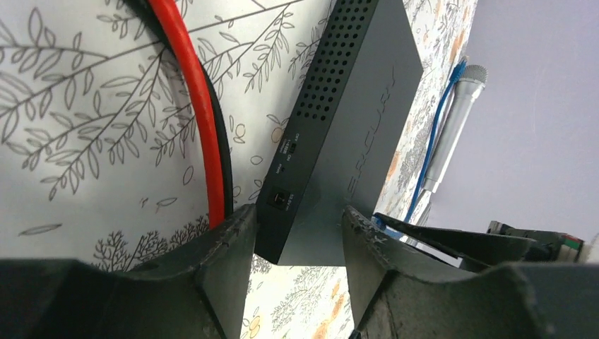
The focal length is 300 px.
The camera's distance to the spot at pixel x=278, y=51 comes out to 13.8 cm.
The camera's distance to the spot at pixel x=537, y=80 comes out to 52.6 cm.
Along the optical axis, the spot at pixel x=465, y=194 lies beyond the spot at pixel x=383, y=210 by 30.8 cm.
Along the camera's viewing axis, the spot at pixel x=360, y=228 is 10.9 cm out.
